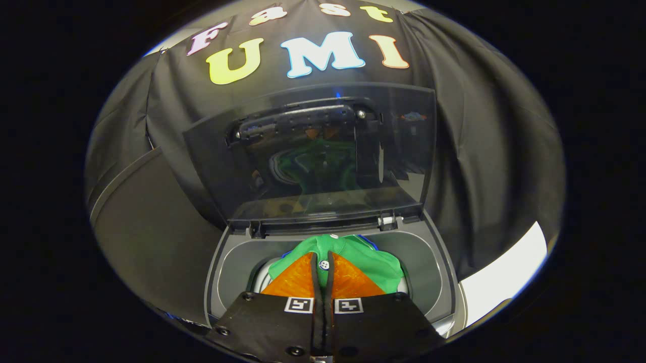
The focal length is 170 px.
Would you say the grey top-loading washing machine at pixel (x=434, y=266) or pixel (x=310, y=219) is farther from the camera? Tell me briefly.
Answer:
Pixel (x=310, y=219).
hey which is further back, pixel (x=308, y=135) or pixel (x=333, y=213)
Tell me briefly.
Answer:
pixel (x=333, y=213)
Tell me the distance between the grey top-loading washing machine at pixel (x=434, y=266) and pixel (x=234, y=274). Tell me briefly.
Answer:
31.6 centimeters
What's the camera depth reading for pixel (x=234, y=274)? Answer in a sentence.
Answer:
Its depth is about 21.9 centimeters.
